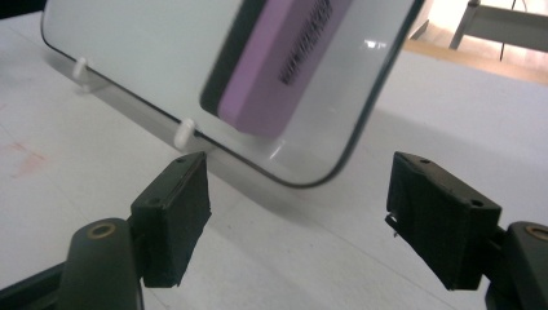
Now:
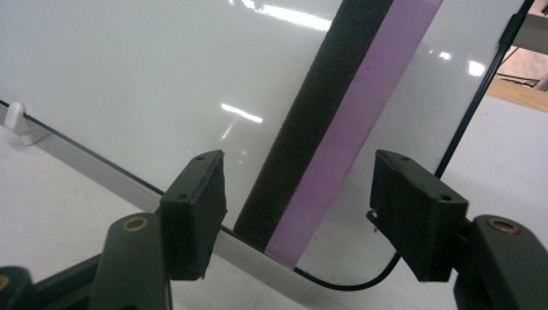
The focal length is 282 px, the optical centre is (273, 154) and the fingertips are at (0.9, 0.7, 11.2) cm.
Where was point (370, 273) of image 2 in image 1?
[322, 171]
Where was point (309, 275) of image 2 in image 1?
[274, 176]
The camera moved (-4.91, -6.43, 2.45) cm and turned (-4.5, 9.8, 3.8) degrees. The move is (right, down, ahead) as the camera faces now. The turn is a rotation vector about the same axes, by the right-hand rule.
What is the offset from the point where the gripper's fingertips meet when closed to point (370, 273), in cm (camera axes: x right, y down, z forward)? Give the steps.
Match in image 1: (322, 171)
Lens distortion: small
Corrected for the turn = (322, 171) rotated by (4.5, -9.8, -3.8) degrees = (274, 147)
Parallax in y = 147 − 273 = -126 px
Pixels from centre = 147 − 154 = -7 px
Depth = (focal length × move down − pixels from centre × move ahead) ÷ parallax = (282 × (-6.43) − (-7) × 2.45) ÷ (-126) = (-1813.26 − (-17.15)) ÷ (-126) = -1796.11 ÷ (-126) = 14.3 cm
Right of the camera = (x − centre x) × depth ÷ focal length = (370 − 273) × 14.3 ÷ 282 = 4.9 cm
Down from the camera = (y − centre y) × depth ÷ focal length = (273 − 154) × 14.3 ÷ 282 = 6.0 cm
From the fingertips = (right, down, depth) − fingertips = (4.9, 6.0, 14.3) − (0.9, 0.7, 11.2) = (4.0, 5.3, 3.1) cm
Between the fingers? no
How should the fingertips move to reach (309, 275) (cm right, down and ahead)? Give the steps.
Match in image 1: (274, 176)
Lens distortion: small
Corrected for the turn = (274, 176) rotated by (4.5, -9.8, -3.8) degrees = (226, 155)
Parallax in y = 155 − 275 = -120 px
Pixels from centre = 155 − 154 = 1 px
Depth = (focal length × move down − pixels from centre × move ahead) ÷ parallax = (282 × (-6.43) − 1 × 2.45) ÷ (-120) = (-1813.26 − 2.45) ÷ (-120) = -1815.71 ÷ (-120) = 15.1 cm
Right of the camera = (x − centre x) × depth ÷ focal length = (309 − 273) × 15.1 ÷ 282 = 1.9 cm
Down from the camera = (y − centre y) × depth ÷ focal length = (275 − 154) × 15.1 ÷ 282 = 6.5 cm
From the fingertips = (right, down, depth) − fingertips = (1.9, 6.5, 15.1) − (0.9, 0.7, 11.2) = (1.0, 5.8, 3.9) cm
Between the fingers? no
